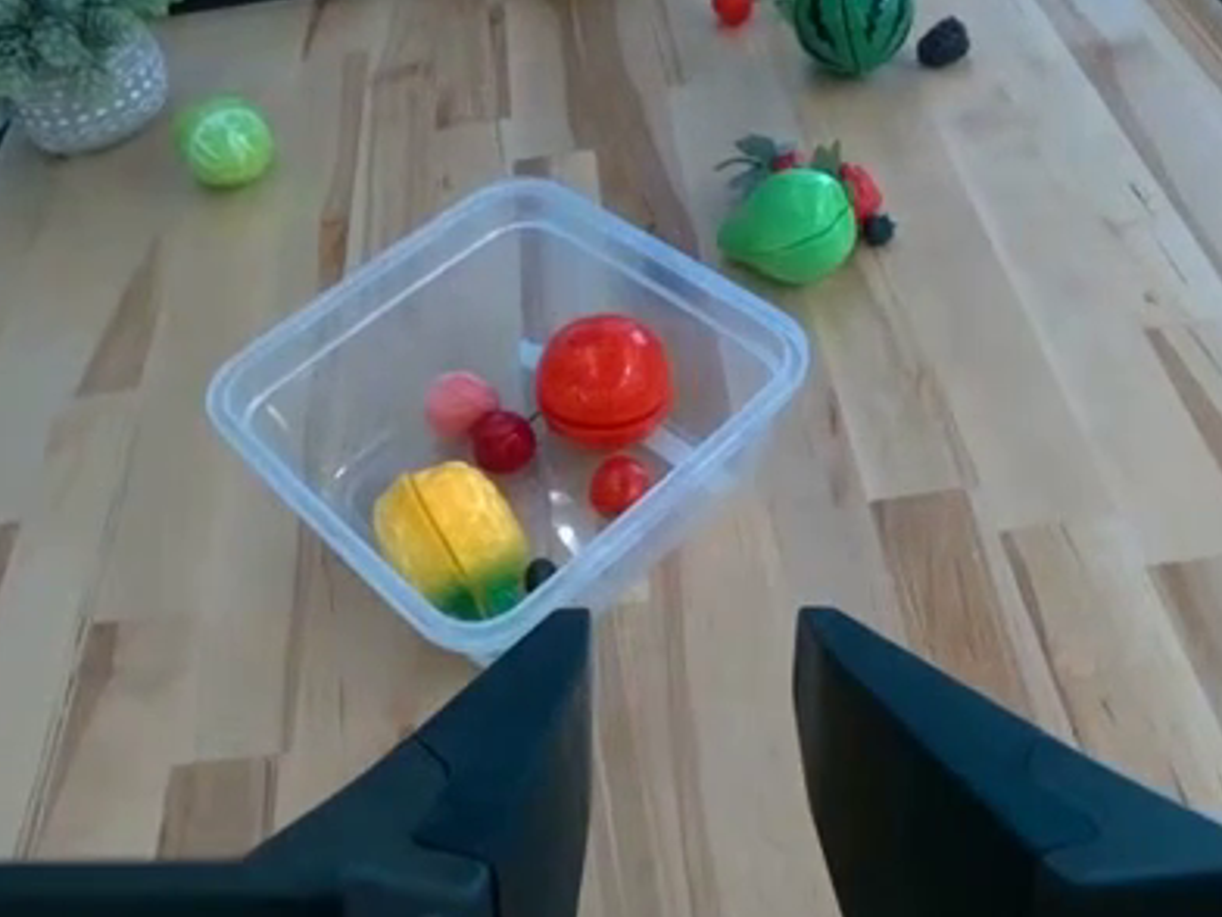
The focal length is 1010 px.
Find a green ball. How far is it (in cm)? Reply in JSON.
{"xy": [222, 126], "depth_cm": 53.9}
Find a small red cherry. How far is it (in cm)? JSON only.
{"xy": [734, 1], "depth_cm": 59.5}
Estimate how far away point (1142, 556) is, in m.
0.36
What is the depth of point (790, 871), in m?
0.31
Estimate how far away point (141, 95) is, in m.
0.59
